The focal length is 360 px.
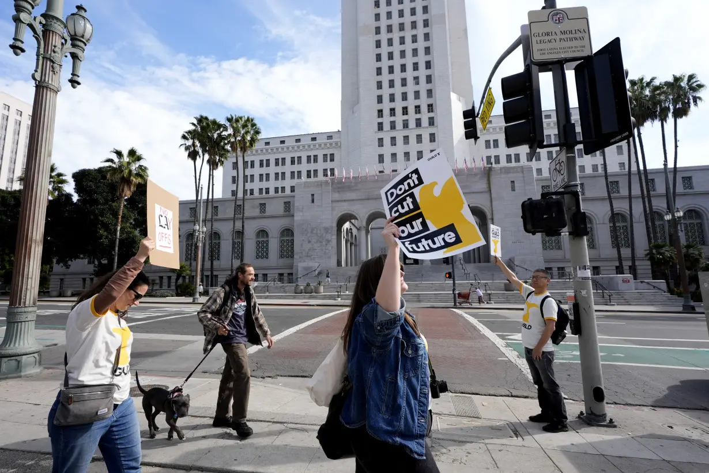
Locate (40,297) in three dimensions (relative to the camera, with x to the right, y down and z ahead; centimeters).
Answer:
(-3082, 596, 3522)

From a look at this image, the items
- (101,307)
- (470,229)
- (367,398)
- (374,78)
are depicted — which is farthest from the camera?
(374,78)

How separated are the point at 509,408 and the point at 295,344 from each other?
240 inches

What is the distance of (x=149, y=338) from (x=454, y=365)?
29.1 feet

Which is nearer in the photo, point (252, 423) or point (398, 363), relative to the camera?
point (398, 363)

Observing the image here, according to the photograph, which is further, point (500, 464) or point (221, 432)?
point (221, 432)

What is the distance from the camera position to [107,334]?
8.16ft

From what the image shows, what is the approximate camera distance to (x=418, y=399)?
1953 mm

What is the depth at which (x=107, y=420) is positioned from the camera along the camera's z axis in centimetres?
235

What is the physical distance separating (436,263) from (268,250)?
21922 mm

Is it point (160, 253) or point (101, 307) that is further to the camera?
point (160, 253)

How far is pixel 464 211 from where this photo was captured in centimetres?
339

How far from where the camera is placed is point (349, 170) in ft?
221

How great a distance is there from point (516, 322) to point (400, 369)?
14090mm

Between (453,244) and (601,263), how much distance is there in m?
45.4

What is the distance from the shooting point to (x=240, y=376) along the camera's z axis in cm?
433

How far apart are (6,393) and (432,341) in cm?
904

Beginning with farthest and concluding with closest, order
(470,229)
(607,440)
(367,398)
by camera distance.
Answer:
(607,440) > (470,229) > (367,398)

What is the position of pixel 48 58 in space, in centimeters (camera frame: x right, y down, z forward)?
(-620, -360, 727)

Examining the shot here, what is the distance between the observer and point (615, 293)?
26.7 meters

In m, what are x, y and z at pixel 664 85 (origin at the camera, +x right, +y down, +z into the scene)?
(27.05, -13.21, 31.38)

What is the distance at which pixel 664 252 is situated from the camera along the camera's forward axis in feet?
89.8

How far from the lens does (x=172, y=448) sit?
378cm
